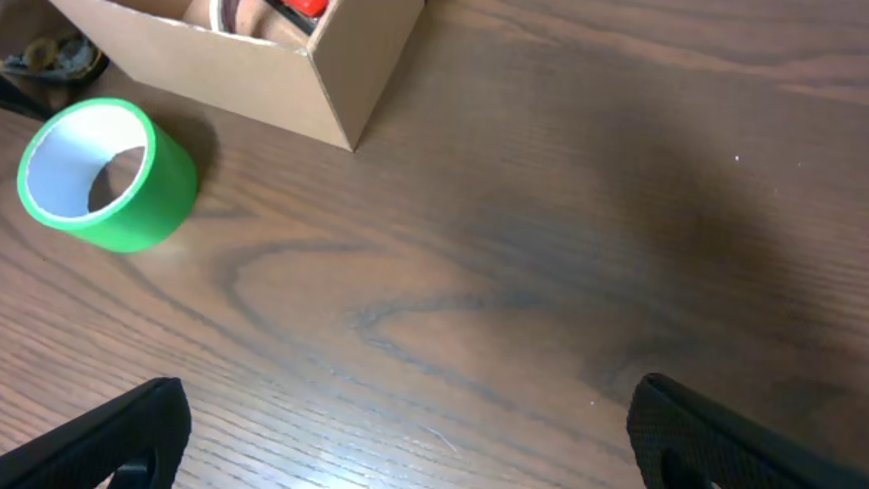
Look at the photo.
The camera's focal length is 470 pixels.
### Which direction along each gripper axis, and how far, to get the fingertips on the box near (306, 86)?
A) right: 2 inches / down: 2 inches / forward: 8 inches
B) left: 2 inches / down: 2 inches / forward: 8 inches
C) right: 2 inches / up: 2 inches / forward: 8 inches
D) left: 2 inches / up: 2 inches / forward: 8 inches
D)

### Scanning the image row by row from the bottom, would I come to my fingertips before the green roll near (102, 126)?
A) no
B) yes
B)

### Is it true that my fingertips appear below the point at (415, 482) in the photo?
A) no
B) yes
A)

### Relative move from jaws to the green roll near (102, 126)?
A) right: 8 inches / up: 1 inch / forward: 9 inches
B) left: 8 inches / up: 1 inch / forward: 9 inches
B)

